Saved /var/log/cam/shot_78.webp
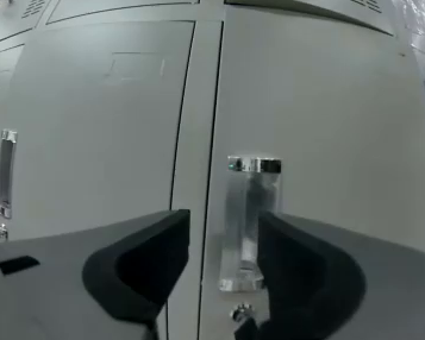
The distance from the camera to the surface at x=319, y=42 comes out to 0.14 m.
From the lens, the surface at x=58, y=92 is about 0.16 m away.
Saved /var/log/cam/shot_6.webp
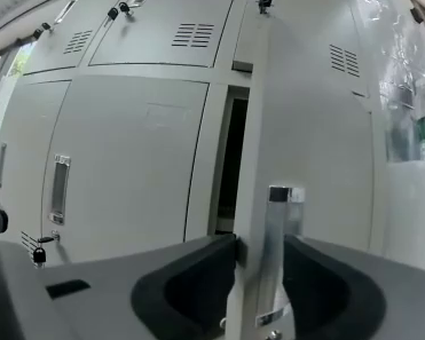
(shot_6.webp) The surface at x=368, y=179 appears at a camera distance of 0.20 m.
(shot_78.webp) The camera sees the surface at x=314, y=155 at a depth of 0.14 m.
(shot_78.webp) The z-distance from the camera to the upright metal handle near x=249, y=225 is 0.15 m.
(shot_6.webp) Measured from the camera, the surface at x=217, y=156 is 0.24 m away.
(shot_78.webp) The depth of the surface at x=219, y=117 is 0.15 m.
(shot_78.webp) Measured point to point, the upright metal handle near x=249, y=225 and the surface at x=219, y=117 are 0.10 m apart.
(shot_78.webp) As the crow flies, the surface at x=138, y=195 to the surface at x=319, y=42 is 0.24 m.
